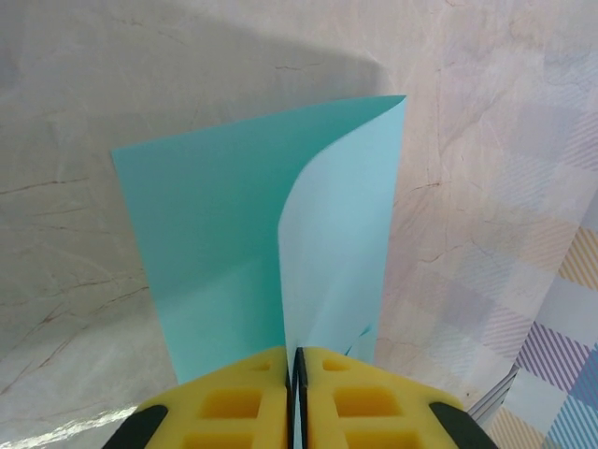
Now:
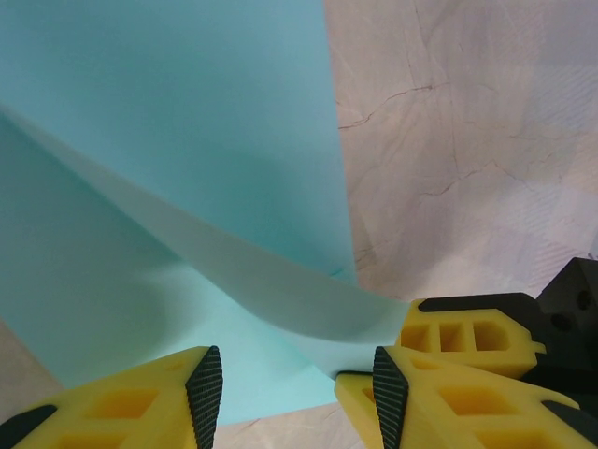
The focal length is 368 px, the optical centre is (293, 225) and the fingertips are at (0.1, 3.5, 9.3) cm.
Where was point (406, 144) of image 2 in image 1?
[415, 224]
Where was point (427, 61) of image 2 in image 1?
[439, 166]
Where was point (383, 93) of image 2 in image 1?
[408, 187]
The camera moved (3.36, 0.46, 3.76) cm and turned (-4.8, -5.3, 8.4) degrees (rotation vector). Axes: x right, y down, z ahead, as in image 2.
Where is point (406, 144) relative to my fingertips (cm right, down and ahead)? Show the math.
In image 1: (415, 224)
Lens distortion: small
Corrected for the turn = (415, 224) rotated by (4.8, 5.3, -8.4) degrees = (451, 171)
Parallax in x = 451 − 406 = 45 px
Pixels from centre = 451 − 293 = 158 px
Depth = (focal length × move right − pixels from centre × move ahead) ÷ parallax = (368 × 3.36 − 158 × 3.76) ÷ 45 = (1236.48 − 594.08) ÷ 45 = 642.4 ÷ 45 = 14.3 cm
Right of the camera = (x − centre x) × depth ÷ focal length = (406 − 293) × 14.3 ÷ 368 = 4.4 cm
Down from the camera = (y − centre y) × depth ÷ focal length = (144 − 225) × 14.3 ÷ 368 = -3.1 cm
Offset = (right, down, depth) − fingertips = (4.4, -3.1, 14.3) − (0.1, 3.5, 9.3) = (4.3, -6.6, 5.0) cm
Between the fingers? no
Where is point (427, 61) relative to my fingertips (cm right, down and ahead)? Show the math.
In image 1: (439, 166)
Lens distortion: small
Corrected for the turn = (439, 166) rotated by (4.8, 5.3, -8.4) degrees = (470, 106)
Parallax in y = 106 − 61 = 45 px
Pixels from centre = 106 − 225 = -119 px
Depth = (focal length × move down − pixels from centre × move ahead) ÷ parallax = (368 × 0.46 − (-119) × 3.76) ÷ 45 = (169.28 − (-447.44)) ÷ 45 = 616.72 ÷ 45 = 13.7 cm
Right of the camera = (x − centre x) × depth ÷ focal length = (427 − 293) × 13.7 ÷ 368 = 5.0 cm
Down from the camera = (y − centre y) × depth ÷ focal length = (61 − 225) × 13.7 ÷ 368 = -6.1 cm
Offset = (right, down, depth) − fingertips = (5.0, -6.1, 13.7) − (0.1, 3.5, 9.3) = (4.9, -9.6, 4.4) cm
Between the fingers? no
